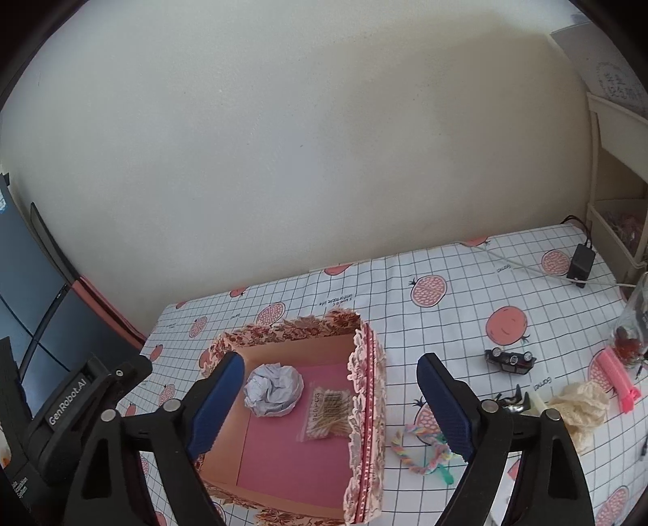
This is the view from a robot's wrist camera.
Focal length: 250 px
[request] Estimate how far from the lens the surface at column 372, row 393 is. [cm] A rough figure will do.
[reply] About 24 centimetres.
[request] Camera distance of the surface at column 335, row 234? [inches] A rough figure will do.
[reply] About 22 inches.
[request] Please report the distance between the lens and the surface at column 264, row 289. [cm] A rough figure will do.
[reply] About 59 centimetres.
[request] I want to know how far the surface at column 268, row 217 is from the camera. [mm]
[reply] About 549 millimetres.
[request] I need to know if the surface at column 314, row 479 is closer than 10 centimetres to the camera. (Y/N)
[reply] N.
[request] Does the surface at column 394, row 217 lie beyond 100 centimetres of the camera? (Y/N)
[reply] N.
